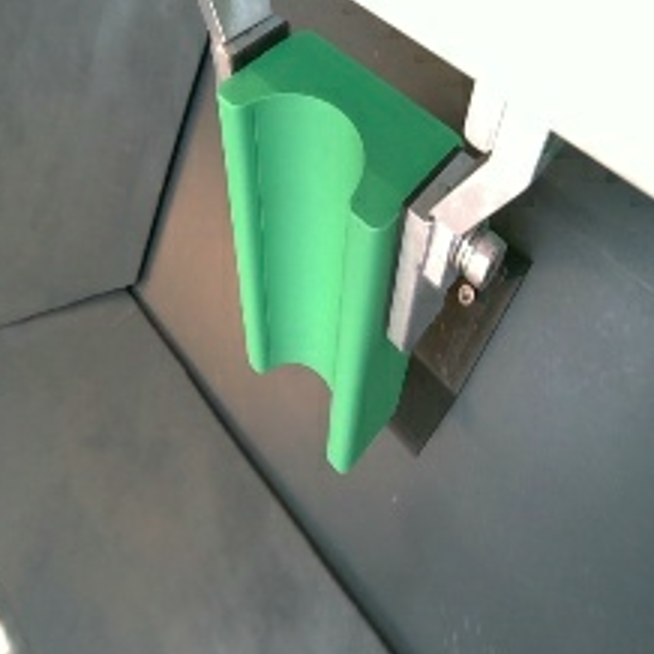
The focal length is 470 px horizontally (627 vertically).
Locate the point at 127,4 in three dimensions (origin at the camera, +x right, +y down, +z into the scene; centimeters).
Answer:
(-15.9, -19.3, 36.5)

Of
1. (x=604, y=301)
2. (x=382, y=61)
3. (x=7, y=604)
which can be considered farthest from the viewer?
(x=7, y=604)

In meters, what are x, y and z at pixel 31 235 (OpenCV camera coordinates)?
(-0.277, -0.065, 0.426)

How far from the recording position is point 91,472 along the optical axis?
1.304ft

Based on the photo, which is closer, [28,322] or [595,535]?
[595,535]

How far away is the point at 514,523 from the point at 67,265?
41.9 centimetres

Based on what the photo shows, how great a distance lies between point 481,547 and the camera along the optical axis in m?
0.310

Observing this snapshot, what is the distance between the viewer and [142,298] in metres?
0.463

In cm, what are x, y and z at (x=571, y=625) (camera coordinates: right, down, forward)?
(14.7, 13.5, 28.5)

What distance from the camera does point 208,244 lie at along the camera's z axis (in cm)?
41.1

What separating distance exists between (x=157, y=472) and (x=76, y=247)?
7.16 inches

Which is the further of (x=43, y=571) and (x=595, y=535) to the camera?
(x=43, y=571)

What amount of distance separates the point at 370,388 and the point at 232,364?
0.274 m

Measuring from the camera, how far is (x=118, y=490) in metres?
0.391

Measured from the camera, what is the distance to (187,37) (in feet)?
1.242

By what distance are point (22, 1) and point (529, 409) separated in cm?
43.4

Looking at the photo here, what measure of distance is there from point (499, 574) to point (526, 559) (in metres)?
0.020

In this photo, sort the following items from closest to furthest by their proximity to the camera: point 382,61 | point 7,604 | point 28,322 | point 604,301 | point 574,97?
point 574,97
point 604,301
point 382,61
point 7,604
point 28,322

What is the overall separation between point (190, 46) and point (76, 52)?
0.305 ft

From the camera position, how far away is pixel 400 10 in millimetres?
78

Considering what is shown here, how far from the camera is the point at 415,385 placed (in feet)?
0.999

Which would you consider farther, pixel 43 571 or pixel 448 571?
pixel 43 571

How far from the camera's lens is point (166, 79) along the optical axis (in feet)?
1.276
